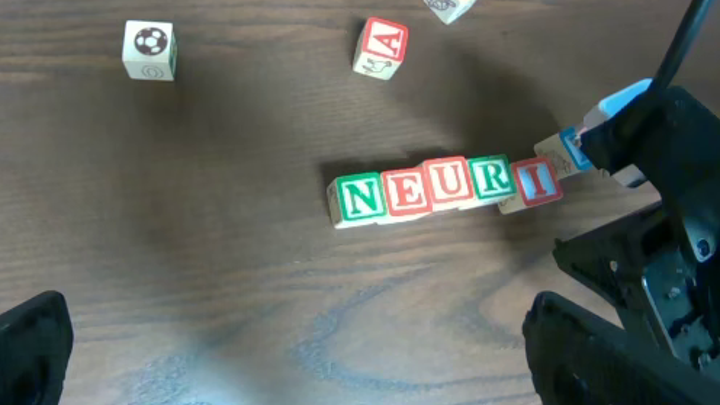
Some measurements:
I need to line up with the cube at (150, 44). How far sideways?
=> 0.094m to the left.
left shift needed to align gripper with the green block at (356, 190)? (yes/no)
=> No.
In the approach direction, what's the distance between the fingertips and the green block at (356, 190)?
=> 0.186m.
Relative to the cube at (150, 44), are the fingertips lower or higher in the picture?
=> Lower.
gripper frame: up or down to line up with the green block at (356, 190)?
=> Down.
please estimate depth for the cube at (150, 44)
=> 0.308m.
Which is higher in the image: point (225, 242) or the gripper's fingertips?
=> Point (225, 242).
